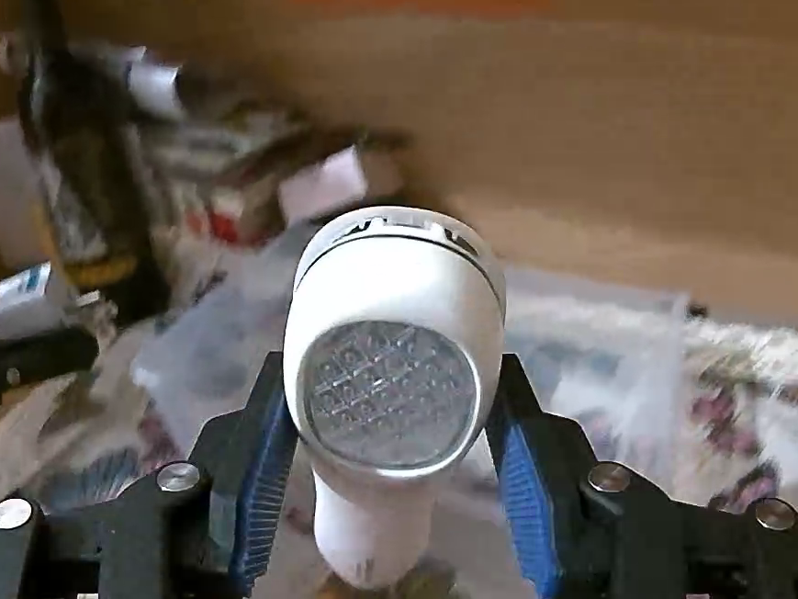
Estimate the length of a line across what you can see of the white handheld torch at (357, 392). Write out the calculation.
Real span ≈ 3.7 cm
Endpoints: (284, 379), (486, 415)
Span in pixels = √((486 − 284)² + (415 − 379)²) = 205 px
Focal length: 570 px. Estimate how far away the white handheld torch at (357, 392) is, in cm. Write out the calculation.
Depth = focal length × real span / span in pixels = 570 × 3.7 / 205 = 10.3 cm
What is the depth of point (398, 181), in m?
0.46
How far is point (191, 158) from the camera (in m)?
0.39
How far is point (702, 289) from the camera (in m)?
0.41
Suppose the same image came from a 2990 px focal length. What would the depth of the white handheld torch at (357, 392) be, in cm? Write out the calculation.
Depth = focal length × real span / span in pixels = 2990 × 3.7 / 205 = 54.0 cm
